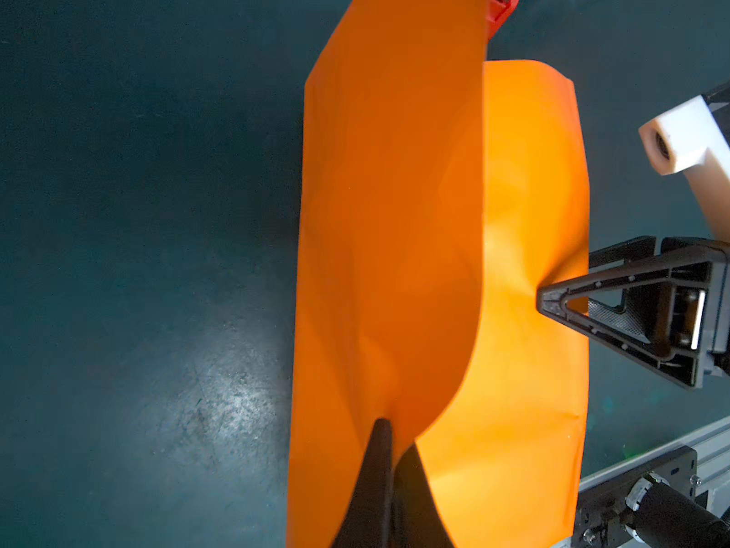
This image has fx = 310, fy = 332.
Question: How far from the camera would you say the point at x=205, y=269 is in centimeters?
Answer: 19.9 centimeters

Question: Which has more distance from the camera: the point at x=686, y=325 or the point at x=102, y=306?
Answer: The point at x=102, y=306

Question: Estimate how far from the lens the point at x=123, y=19 is. Use centimeters.
Answer: 17.6 centimeters

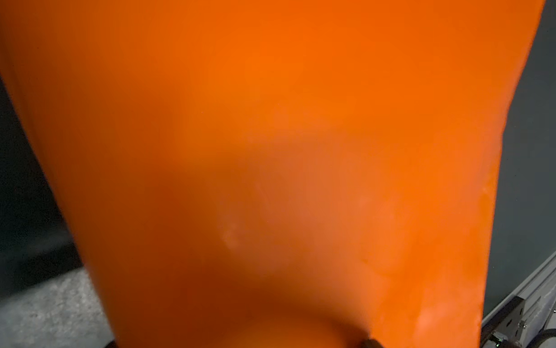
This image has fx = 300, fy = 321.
Question: How far from the camera would you say the point at x=534, y=236 is in centimeters?
Answer: 41.1 centimeters

Question: Which has more distance from the camera: the point at x=13, y=215 or the point at x=508, y=336?
Answer: The point at x=508, y=336

Question: Estimate how far from the lens the point at x=27, y=279 is. Use centimeters.
Answer: 9.5 centimeters

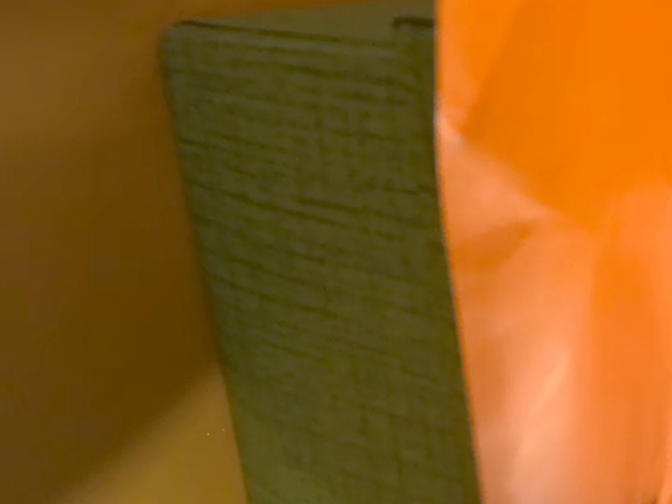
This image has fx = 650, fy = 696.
Question: How far from the camera would you say the point at x=73, y=443 is in centimeters?
Answer: 11.1 centimeters

Question: Estimate how far from the lens the point at x=139, y=123 is. Use centimeters.
Answer: 10.4 centimeters

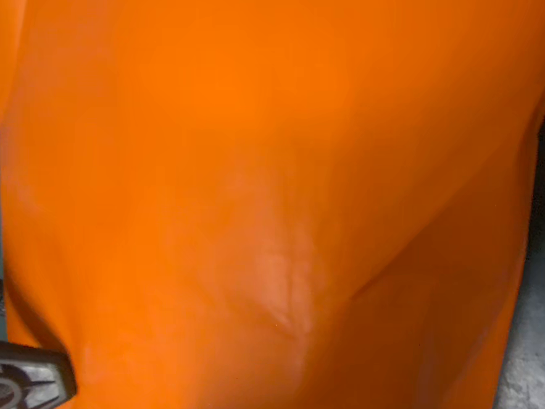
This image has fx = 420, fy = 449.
Question: How far from the camera would you say the point at x=107, y=196 is in centimeters?
Answer: 11.7 centimeters

Question: Estimate how far from the lens the point at x=58, y=68 is. Use centimeters.
Answer: 12.3 centimeters

